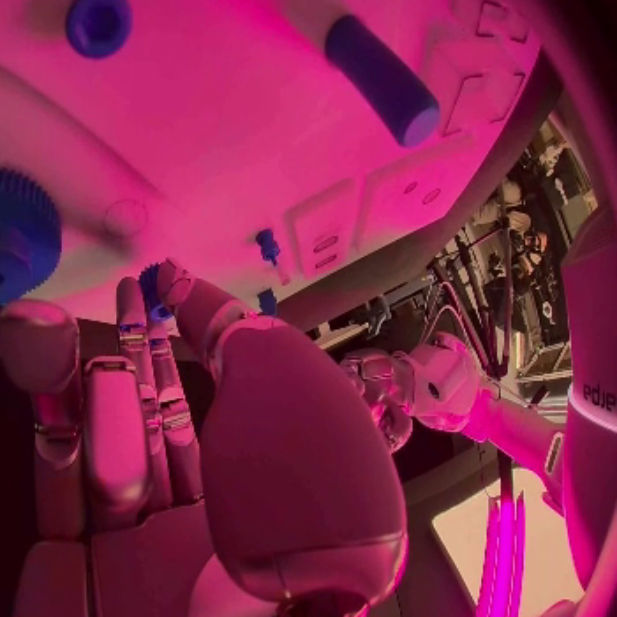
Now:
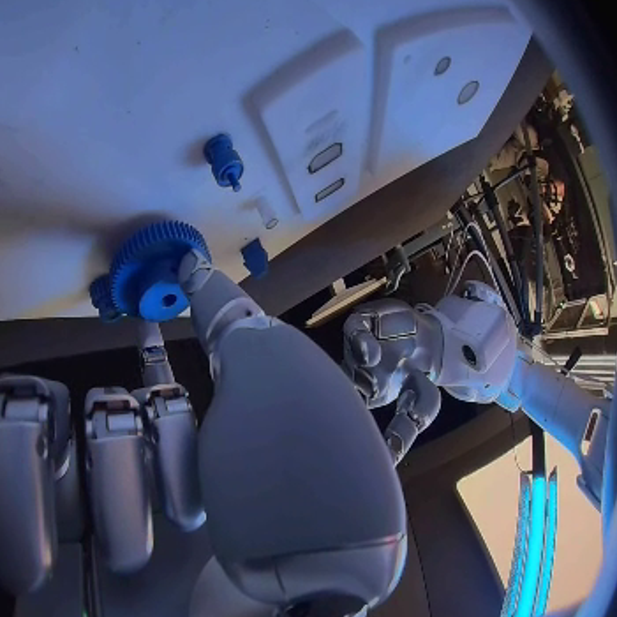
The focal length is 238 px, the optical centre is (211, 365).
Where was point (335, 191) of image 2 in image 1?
[330, 261]
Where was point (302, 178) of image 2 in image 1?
[309, 256]
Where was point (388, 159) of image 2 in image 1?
[369, 241]
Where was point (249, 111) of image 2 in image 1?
[286, 220]
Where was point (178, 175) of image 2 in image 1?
[237, 248]
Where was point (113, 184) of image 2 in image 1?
[201, 248]
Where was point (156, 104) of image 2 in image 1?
[241, 212]
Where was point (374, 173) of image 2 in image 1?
[359, 249]
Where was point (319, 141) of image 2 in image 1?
[323, 236]
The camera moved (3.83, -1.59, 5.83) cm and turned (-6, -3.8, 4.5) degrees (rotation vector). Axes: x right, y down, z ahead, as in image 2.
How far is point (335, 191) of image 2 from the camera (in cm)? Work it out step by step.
In image 1: (330, 261)
Lens distortion: too large to triangulate
Depth by eye ≈ 14.1 cm
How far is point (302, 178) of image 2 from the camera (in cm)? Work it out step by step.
In image 1: (309, 256)
Lens distortion: too large to triangulate
Depth by eye ≈ 11.9 cm
